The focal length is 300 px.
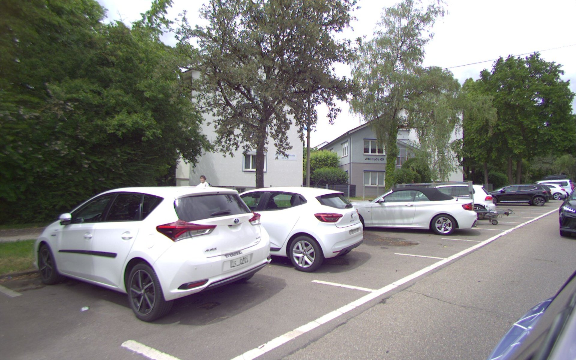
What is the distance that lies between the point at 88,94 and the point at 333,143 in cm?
3280

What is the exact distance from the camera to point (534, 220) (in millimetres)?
11609

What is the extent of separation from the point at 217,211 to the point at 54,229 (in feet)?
9.94

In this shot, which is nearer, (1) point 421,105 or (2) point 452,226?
(2) point 452,226

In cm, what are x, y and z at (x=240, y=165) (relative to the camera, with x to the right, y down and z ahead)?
(-344, -81, 2323)

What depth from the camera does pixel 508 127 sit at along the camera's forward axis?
99.7 feet

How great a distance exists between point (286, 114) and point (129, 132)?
7249 millimetres

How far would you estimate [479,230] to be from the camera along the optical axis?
9.23 meters

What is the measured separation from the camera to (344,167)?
96.5 feet

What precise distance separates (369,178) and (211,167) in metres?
17.9

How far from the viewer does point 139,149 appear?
1207cm

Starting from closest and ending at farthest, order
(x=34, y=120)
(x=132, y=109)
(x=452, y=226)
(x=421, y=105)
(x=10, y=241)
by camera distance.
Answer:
(x=10, y=241) < (x=452, y=226) < (x=34, y=120) < (x=132, y=109) < (x=421, y=105)

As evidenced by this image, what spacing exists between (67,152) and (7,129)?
209 cm

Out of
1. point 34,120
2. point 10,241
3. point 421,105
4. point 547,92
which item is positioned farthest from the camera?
point 547,92

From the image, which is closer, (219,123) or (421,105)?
(219,123)

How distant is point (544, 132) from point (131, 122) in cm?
3561

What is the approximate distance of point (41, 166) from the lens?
32.9 feet

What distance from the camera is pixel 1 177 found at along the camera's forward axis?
31.2 ft

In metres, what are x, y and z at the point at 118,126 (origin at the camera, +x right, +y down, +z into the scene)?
(-6.02, -1.76, 10.85)

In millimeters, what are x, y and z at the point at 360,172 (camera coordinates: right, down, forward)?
(8273, -466, 32361)

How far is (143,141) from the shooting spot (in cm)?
1212

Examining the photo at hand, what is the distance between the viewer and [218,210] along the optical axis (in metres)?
3.55

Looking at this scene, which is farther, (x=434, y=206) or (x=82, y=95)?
(x=82, y=95)
